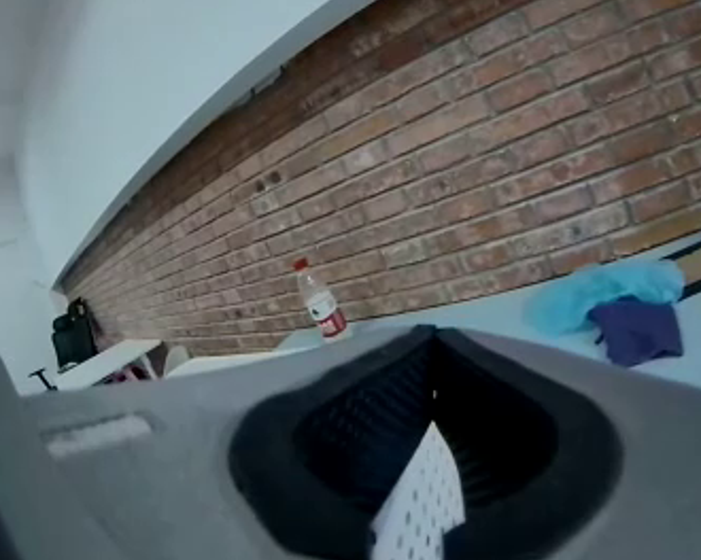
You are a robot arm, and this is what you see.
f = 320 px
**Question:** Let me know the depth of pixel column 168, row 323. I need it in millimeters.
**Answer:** 1684 millimeters.

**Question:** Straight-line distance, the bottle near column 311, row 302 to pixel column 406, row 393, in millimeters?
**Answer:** 702 millimeters.

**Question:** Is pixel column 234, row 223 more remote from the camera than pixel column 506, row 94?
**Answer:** Yes.

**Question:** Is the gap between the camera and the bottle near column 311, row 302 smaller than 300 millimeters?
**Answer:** No.

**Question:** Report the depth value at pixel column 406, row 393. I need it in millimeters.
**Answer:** 103 millimeters.

